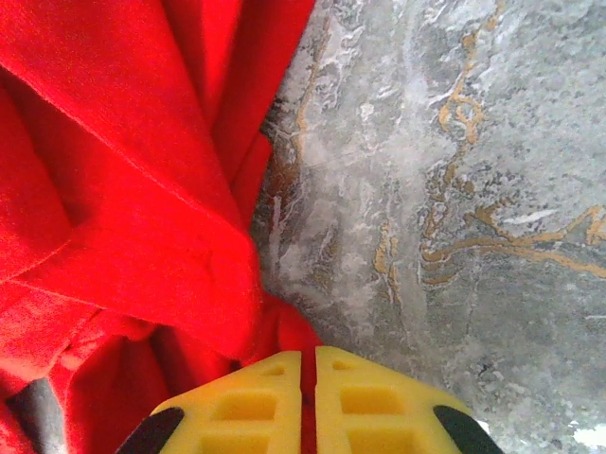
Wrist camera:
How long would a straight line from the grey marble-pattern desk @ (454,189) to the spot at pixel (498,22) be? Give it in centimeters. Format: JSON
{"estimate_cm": 3.8}

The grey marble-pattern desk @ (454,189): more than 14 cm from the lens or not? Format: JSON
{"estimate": false}

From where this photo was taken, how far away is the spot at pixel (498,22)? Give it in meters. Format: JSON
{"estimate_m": 0.082}

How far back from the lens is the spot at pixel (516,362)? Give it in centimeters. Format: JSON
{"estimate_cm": 8.7}

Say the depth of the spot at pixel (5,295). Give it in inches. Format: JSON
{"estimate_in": 4.3}

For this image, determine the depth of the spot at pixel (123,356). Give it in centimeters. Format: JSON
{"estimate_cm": 11.0}

